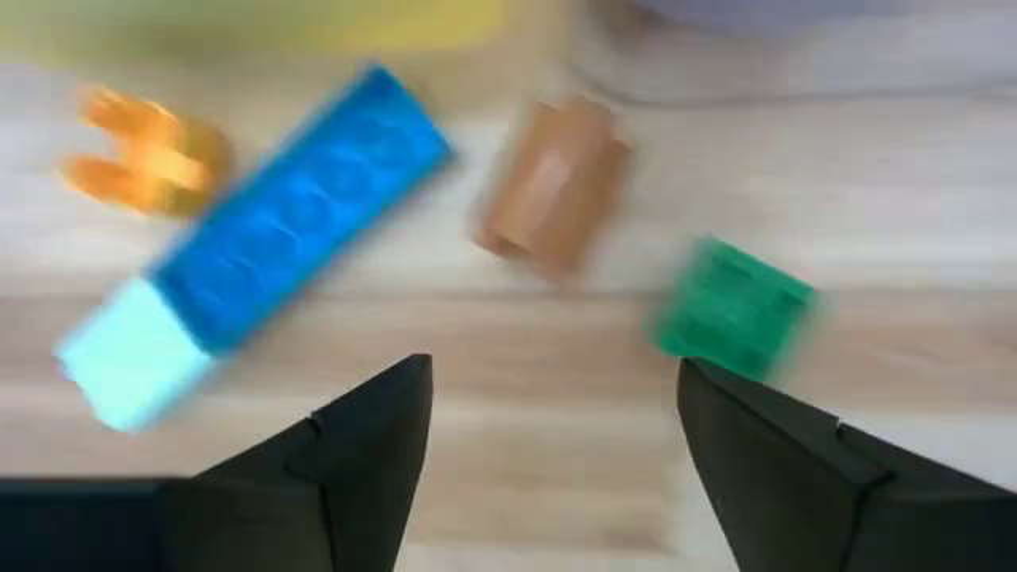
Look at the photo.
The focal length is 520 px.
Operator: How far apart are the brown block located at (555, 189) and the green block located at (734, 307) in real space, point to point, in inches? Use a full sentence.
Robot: Measured point to point, the brown block located at (555, 189) and the green block located at (734, 307) are 2.1 in apart.
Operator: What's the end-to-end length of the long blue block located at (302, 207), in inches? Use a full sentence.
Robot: Based on the photo, the length of the long blue block located at (302, 207) is estimated at 5.4 in.
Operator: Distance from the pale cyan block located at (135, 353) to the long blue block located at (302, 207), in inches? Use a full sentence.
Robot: A string stretched from the long blue block located at (302, 207) to the pale cyan block located at (135, 353) would measure 2.8 in.
